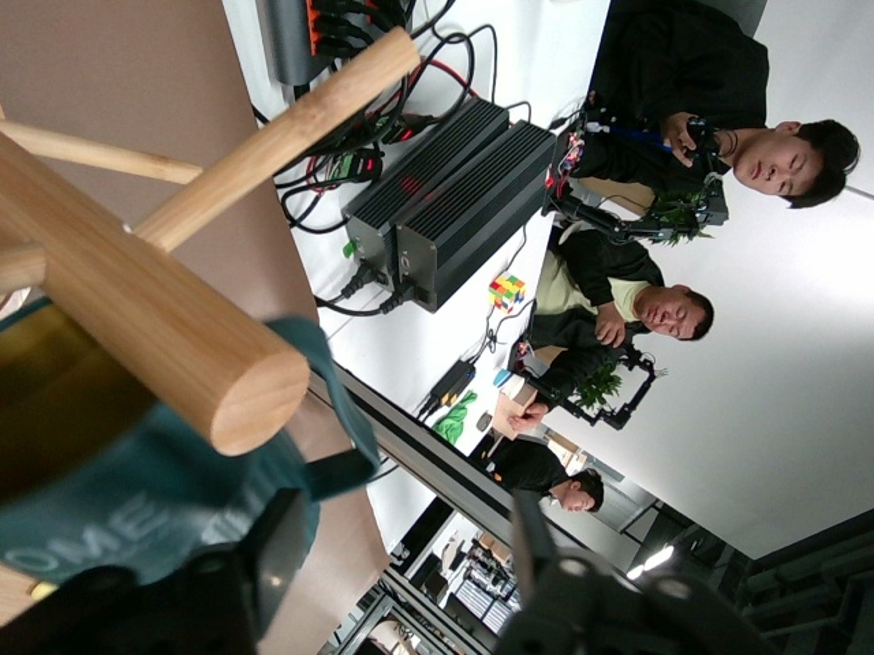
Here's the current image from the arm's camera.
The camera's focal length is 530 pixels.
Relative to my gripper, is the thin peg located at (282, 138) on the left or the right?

Left

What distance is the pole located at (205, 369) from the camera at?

About 96 mm

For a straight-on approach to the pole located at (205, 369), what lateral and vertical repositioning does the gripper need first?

Left by 33 mm, up by 61 mm

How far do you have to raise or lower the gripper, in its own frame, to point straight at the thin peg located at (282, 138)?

Up by 111 mm

